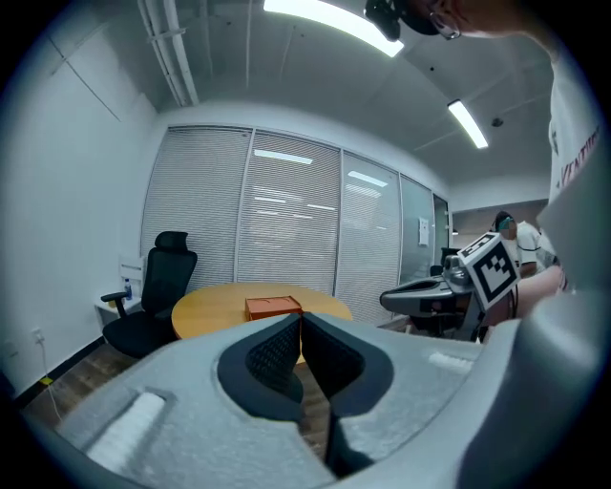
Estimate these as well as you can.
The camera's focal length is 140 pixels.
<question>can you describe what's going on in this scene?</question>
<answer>it's a fisheye view of an office-type room with white walls, glass panels covered by blinds, and strip lights on the ceiling. a gripper with dark fingers is in the foreground, facing a round table with a reddish-brown box on it. on the right there are people and another device with a black and white marker cube.</answer>
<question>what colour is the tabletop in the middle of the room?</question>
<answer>it's a light, yellowish wood colour.</answer>
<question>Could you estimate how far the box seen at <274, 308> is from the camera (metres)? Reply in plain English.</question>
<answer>Looking through the camera, the box seen at <274, 308> is about 0.61 m away.</answer>
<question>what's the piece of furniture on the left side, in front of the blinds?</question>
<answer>an office chair</answer>
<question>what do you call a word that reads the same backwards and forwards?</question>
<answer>it's called a palindrome, like 'level'.</answer>
